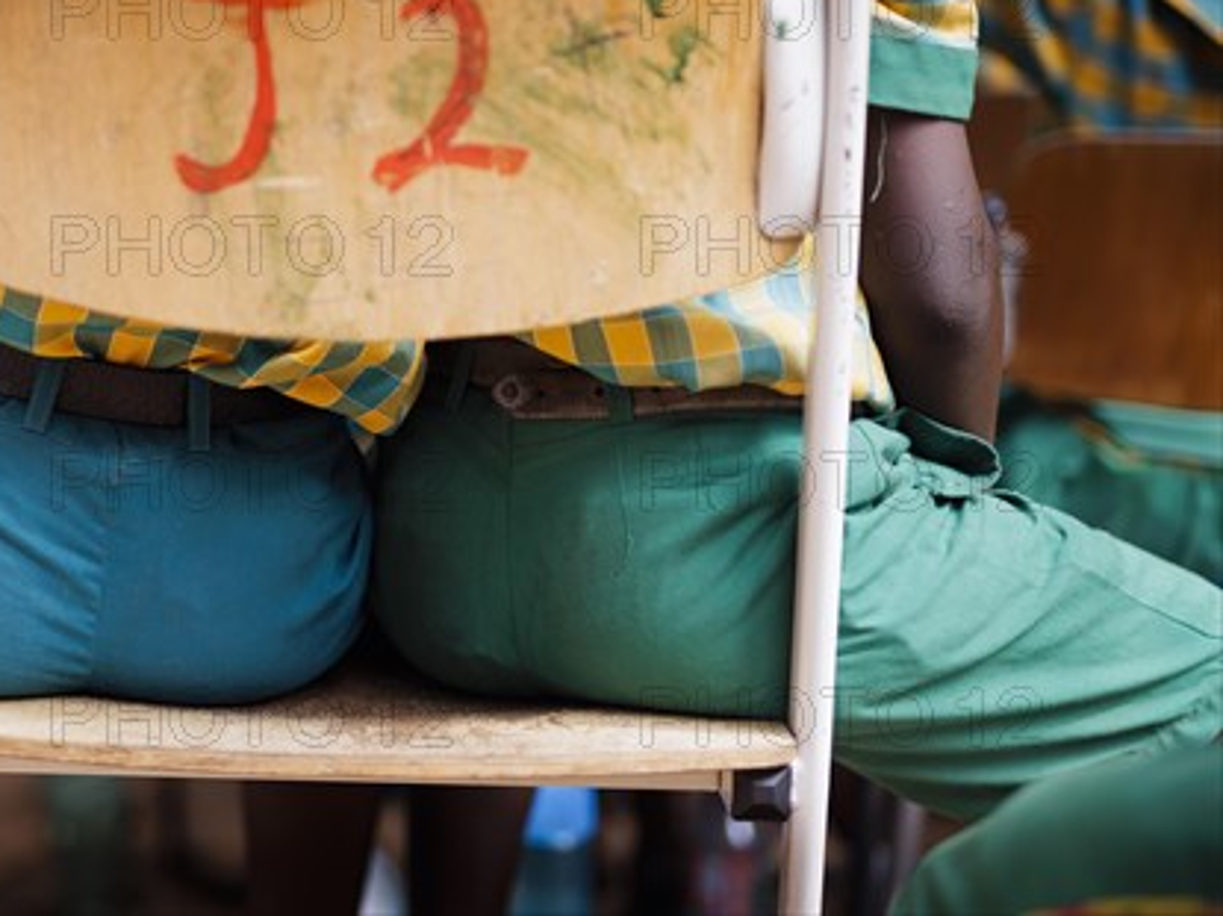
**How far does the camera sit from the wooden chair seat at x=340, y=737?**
approx. 1.29 meters

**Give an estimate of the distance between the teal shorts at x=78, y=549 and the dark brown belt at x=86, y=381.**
approx. 0.07 meters

